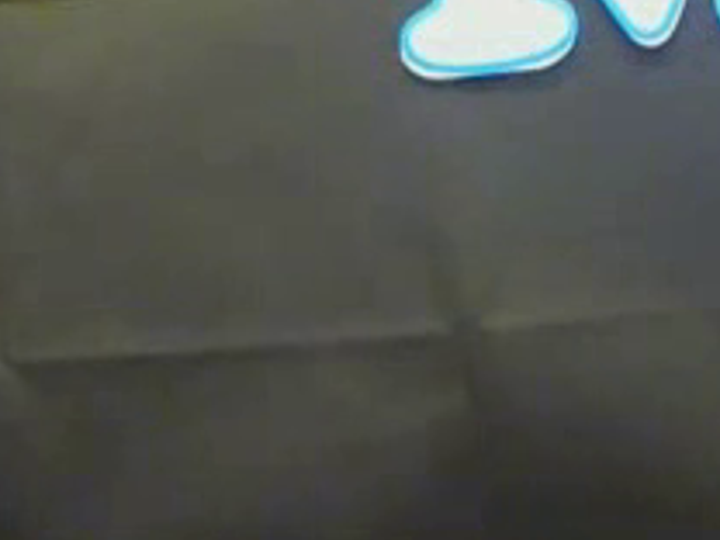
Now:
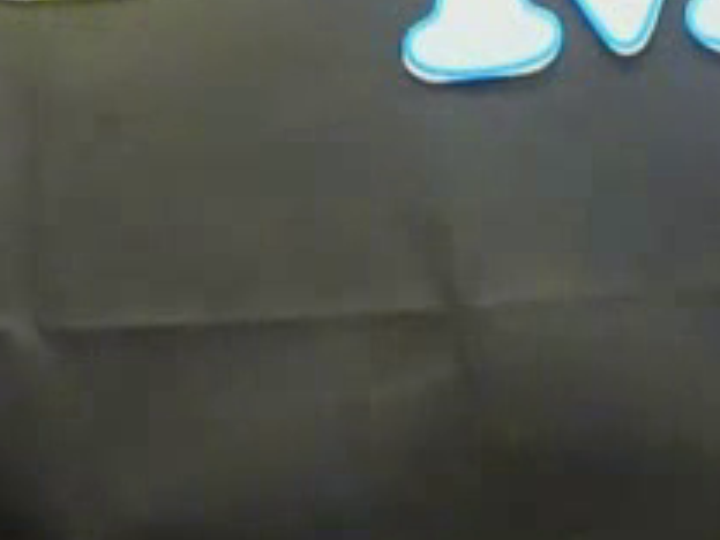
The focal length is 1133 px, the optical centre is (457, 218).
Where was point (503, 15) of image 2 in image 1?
[512, 3]
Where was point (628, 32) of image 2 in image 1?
[651, 21]
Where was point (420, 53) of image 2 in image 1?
[419, 47]
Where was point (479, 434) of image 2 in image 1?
[492, 468]
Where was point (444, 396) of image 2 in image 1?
[453, 427]
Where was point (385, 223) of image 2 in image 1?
[385, 237]
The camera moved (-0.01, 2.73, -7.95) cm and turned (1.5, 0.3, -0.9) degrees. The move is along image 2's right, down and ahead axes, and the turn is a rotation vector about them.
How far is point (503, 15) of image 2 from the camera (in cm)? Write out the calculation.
In image 1: (512, 3)
Lens distortion: too large to triangulate
Estimated depth ≈ 79.3 cm
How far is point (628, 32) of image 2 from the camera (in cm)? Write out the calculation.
In image 1: (651, 21)
Lens distortion: too large to triangulate
Estimated depth ≈ 78.8 cm
